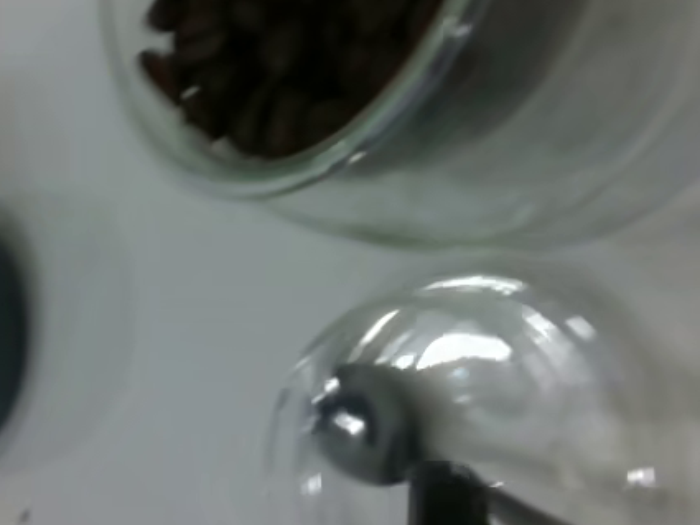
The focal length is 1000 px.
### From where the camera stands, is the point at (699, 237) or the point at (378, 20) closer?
The point at (378, 20).

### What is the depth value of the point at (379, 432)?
8.8 in.

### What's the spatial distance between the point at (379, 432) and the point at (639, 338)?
2.4 in.

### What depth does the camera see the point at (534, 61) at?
8.3 in.

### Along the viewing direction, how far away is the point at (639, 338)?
7.6 in.

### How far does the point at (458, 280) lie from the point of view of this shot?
8.6 in.

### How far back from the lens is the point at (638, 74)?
7.7 in.

